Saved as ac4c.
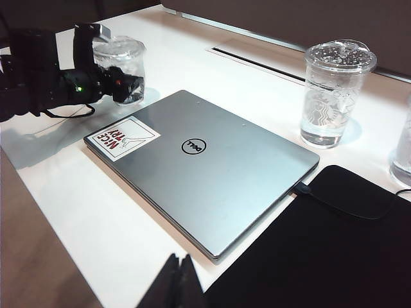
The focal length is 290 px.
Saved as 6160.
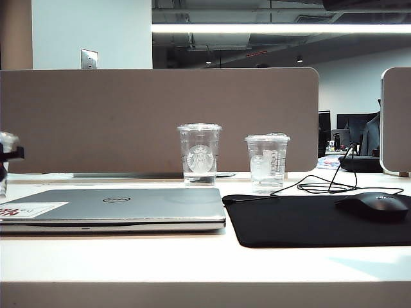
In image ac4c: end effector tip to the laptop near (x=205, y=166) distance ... 34.0 cm
